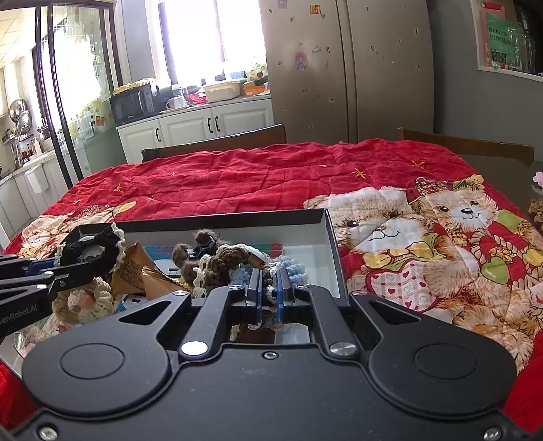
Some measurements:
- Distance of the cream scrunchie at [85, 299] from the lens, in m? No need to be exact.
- 0.16 meters
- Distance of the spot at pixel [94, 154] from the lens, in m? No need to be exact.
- 1.69 meters
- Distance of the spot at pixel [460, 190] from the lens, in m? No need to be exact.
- 0.29 meters
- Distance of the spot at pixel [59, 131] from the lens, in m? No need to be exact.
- 1.29 meters
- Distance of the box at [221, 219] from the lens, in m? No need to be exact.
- 0.25 meters
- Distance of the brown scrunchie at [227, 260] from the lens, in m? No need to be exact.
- 0.18 meters
